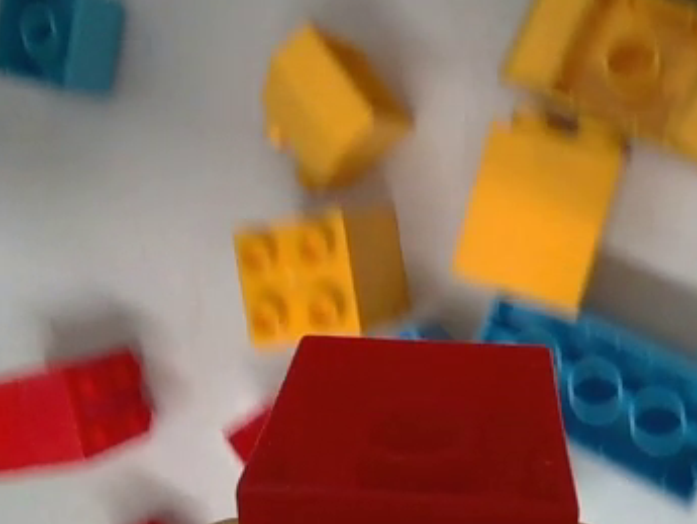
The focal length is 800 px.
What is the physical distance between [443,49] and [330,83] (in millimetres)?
39

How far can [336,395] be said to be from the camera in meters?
0.09

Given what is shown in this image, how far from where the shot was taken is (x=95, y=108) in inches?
10.50

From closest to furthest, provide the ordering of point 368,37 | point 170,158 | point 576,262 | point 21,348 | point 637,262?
point 576,262
point 637,262
point 368,37
point 170,158
point 21,348

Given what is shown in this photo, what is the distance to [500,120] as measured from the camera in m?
0.21

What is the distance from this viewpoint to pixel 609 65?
18.3 cm

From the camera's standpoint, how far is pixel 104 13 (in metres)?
0.25

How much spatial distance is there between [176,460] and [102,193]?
9.2 centimetres

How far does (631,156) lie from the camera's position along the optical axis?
0.20m

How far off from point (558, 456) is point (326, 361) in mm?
29

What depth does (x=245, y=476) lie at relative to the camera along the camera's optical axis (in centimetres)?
7.4

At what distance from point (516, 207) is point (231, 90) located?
10.5 cm

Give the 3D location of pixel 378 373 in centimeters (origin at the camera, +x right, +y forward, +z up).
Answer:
(0.4, 8.9, -1.2)

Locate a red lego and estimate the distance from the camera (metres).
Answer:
[405, 496], 0.070 metres

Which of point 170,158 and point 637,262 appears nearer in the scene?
point 637,262

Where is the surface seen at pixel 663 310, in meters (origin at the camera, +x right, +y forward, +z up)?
(0.082, 0.202, -0.013)

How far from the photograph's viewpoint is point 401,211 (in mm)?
228

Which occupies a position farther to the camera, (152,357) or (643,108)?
(152,357)
